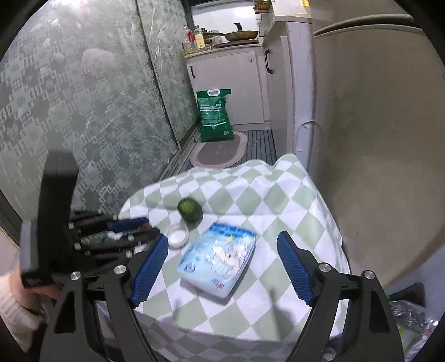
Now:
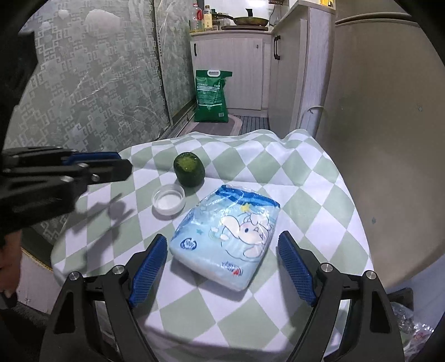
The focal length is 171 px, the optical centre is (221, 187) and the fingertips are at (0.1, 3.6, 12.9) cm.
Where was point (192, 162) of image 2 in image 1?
[191, 206]
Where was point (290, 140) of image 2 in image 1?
[275, 169]
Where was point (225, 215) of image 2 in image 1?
[216, 246]
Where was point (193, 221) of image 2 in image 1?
[193, 251]
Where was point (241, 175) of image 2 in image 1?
[231, 210]
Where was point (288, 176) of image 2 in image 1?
[268, 207]
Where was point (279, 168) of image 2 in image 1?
[261, 201]
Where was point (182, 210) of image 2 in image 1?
[186, 242]
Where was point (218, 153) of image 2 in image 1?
[212, 193]
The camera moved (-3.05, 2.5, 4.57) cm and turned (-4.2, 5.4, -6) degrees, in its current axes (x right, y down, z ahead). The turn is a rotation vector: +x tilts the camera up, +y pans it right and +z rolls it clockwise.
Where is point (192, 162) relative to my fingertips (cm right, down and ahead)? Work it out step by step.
Match in image 1: (191, 206)
Lens distortion: small
Corrected for the turn = (191, 206) rotated by (4.2, -5.4, 6) degrees = (173, 190)
Shift in y = 190 - 162 = 28 px
Pixels from centre = 190 - 187 = 3 px
Depth = (focal length · move down - pixels from centre · move ahead) / shift = (171 · 2.5 - 3 · 4.57) / 28 = (427.5 - 13.71) / 28 = 413.79 / 28 = 14.8 cm
Right of the camera = (x - centre x) · depth / focal length = (192 - 221) · 14.8 / 171 = -2.5 cm
Down from the camera = (y - centre y) · depth / focal length = (162 - 187) · 14.8 / 171 = -2.2 cm
Offset = (right, down, depth) - fingertips = (-2.5, -2.2, 14.8) - (0.1, 3.6, 12.9) = (-2.6, -5.8, 1.9) cm
Between the fingers? no
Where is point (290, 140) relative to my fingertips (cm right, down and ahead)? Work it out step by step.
Match in image 1: (275, 169)
Lens distortion: too large to triangulate
Depth ≈ 21.0 cm
Right of the camera ≈ 9.1 cm
Down from the camera ≈ -6.4 cm
Offset = (right, down, depth) - fingertips = (9.1, -6.4, 21.0) - (0.1, 3.6, 12.9) = (9.0, -10.0, 8.1) cm
Between the fingers? no
